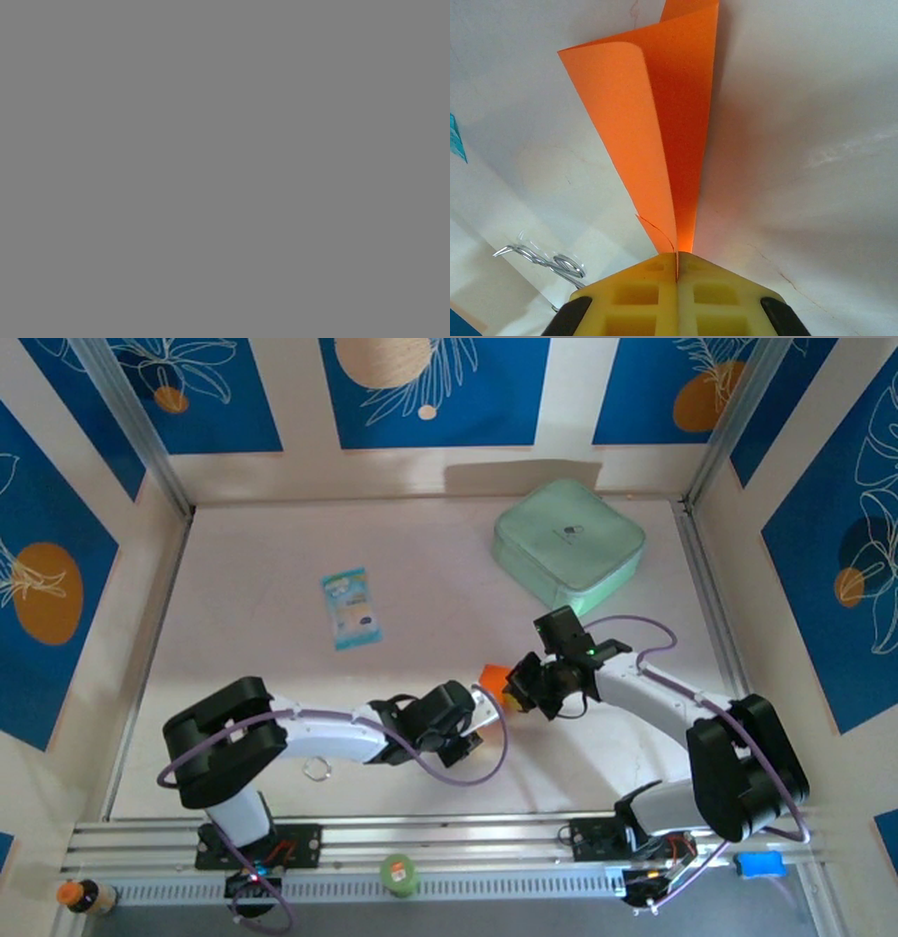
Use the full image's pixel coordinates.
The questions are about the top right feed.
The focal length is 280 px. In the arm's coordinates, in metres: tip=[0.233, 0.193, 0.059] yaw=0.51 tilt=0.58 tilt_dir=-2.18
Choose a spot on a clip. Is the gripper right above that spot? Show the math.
Clip: at (544, 259)
Spot straight below the gripper: (730, 182)
Offset right in the picture ≈ -0.263 m
Offset up in the picture ≈ -0.298 m
Picture right, in the arm's axes = (cos(yaw), sin(yaw)) = (cos(0.51), sin(0.51)) = (0.873, 0.488)
Picture up, in the arm's axes = (-sin(yaw), cos(yaw)) = (-0.488, 0.873)
Move = offset right × picture right + offset up × picture up = -0.263 × (0.873, 0.488) + (-0.298) × (-0.488, 0.873) = (-0.084, -0.388) m
Goal = tip + move = (0.233, 0.193) + (-0.084, -0.388) = (0.149, -0.195) m
Distance to move = √((-0.084)² + (-0.388)²) = 0.397 m
Lined up (within 0.02 m)? 0.397 ≥ 0.02, so no
